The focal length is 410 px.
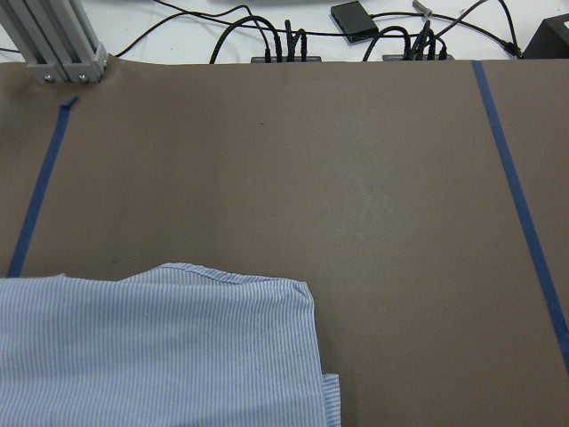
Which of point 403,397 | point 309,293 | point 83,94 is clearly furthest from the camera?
point 83,94

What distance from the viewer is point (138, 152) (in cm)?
36.2

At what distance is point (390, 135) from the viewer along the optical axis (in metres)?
0.373

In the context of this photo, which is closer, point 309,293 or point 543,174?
point 309,293

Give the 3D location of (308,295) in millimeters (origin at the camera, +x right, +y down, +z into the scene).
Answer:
(16, 60, 296)

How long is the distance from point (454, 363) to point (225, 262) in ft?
0.577

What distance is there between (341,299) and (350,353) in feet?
0.124

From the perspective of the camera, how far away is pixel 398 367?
27.6 cm

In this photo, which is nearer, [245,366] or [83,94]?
[245,366]

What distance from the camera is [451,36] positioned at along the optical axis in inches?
23.30

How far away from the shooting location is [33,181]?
0.347 meters

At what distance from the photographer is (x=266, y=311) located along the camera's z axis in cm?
29.0

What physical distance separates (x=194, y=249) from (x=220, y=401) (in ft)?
0.366

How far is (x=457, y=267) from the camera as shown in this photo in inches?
12.25

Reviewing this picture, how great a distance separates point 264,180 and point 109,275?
0.142m

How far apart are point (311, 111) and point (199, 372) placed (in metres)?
0.245

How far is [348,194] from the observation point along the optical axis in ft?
1.123

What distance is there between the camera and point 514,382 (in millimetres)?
271

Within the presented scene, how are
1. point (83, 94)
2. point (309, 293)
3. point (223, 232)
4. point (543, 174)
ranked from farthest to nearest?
point (83, 94), point (543, 174), point (223, 232), point (309, 293)

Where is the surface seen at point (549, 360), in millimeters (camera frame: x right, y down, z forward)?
(179, 101, 278)

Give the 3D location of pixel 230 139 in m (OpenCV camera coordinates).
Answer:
(-0.050, -0.066, 0.371)

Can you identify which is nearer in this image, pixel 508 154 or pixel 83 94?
pixel 508 154

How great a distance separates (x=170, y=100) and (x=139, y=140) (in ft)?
0.175
